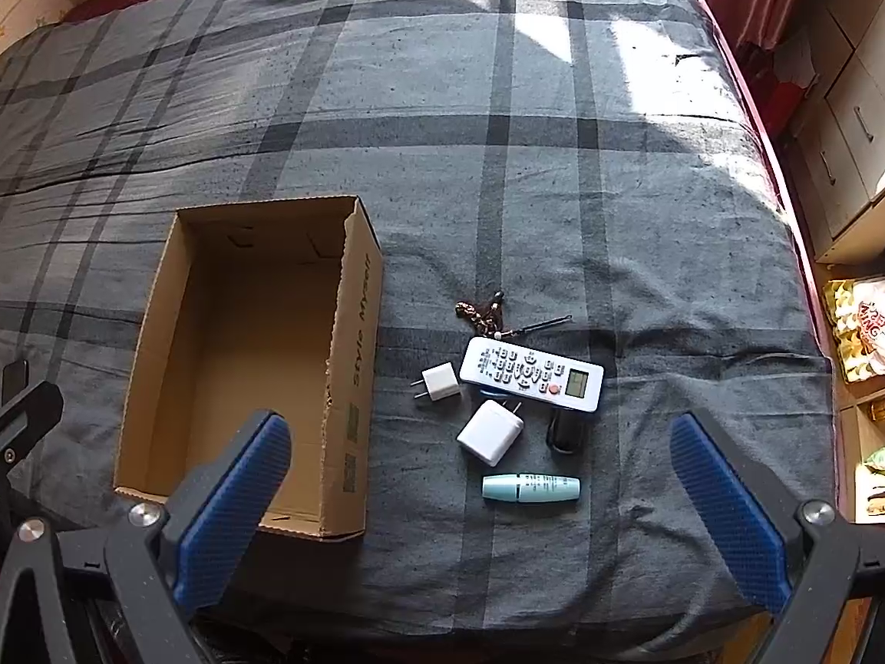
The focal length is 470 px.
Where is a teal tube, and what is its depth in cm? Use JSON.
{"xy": [530, 488], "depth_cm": 38.7}
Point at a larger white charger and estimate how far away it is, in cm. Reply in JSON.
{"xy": [491, 431], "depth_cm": 41.4}
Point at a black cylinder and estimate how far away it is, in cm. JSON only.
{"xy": [564, 431], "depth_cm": 40.5}
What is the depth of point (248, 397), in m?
0.447
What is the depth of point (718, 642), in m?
0.335
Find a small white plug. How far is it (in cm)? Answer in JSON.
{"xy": [440, 383], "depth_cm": 43.4}
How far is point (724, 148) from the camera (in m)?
0.561
